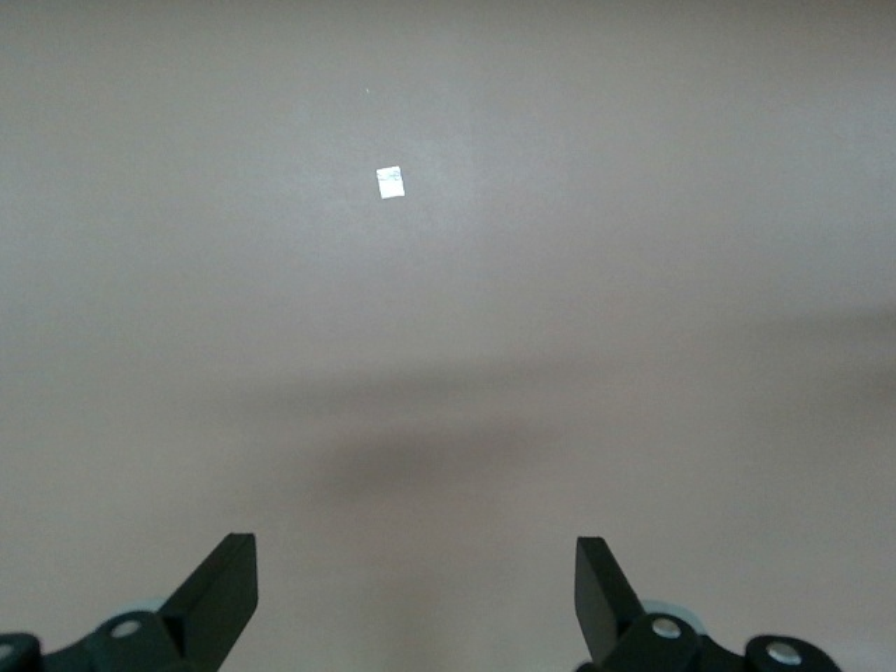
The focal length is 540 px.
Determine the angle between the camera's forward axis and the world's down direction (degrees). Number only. 10
